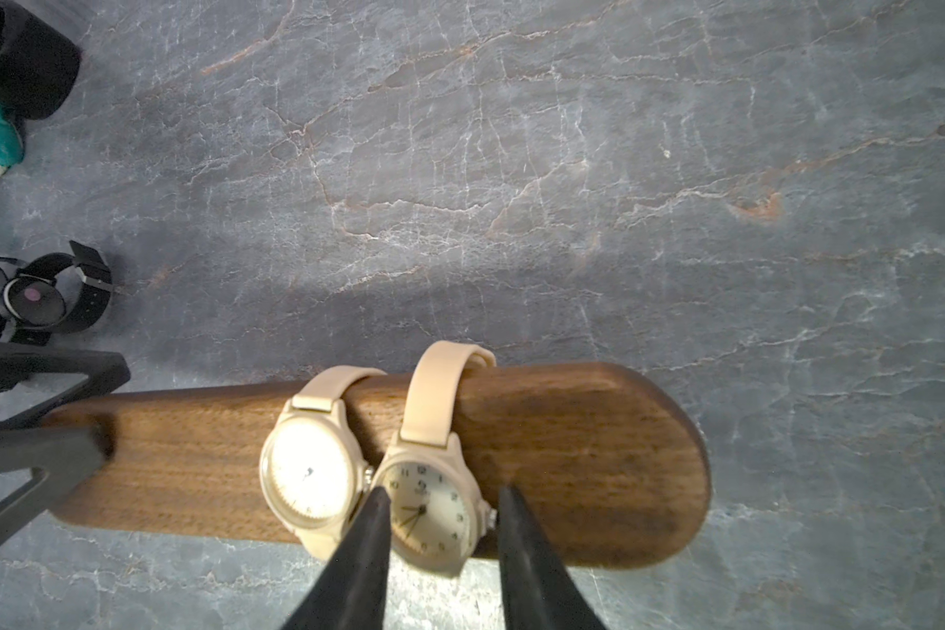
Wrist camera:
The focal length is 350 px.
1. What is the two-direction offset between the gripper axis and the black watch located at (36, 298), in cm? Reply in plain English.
To center the black watch located at (36, 298) on the tool axis, the gripper moves 31.7 cm left and 2.9 cm down.
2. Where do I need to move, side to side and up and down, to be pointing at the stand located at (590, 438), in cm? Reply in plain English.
Move the gripper 3.6 cm right and 2.2 cm up.
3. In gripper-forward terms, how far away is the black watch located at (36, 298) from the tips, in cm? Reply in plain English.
Still 18.4 cm.
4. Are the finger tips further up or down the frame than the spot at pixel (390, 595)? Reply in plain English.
In the frame, the finger tips appear further up.
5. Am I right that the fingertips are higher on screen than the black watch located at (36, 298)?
No.
